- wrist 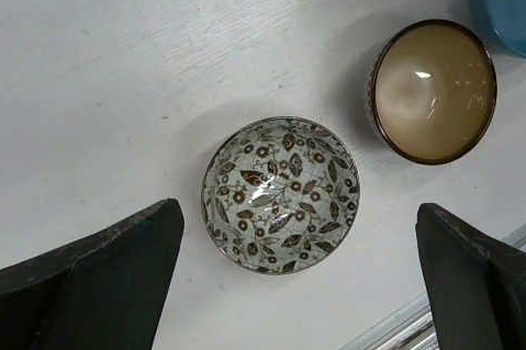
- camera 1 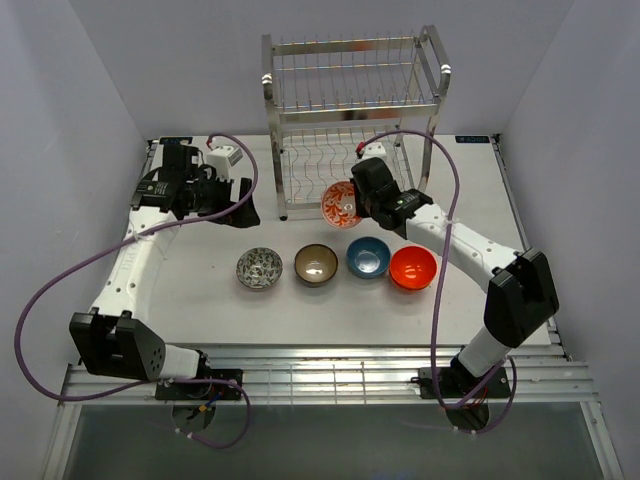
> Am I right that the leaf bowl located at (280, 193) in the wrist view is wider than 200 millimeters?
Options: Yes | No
No
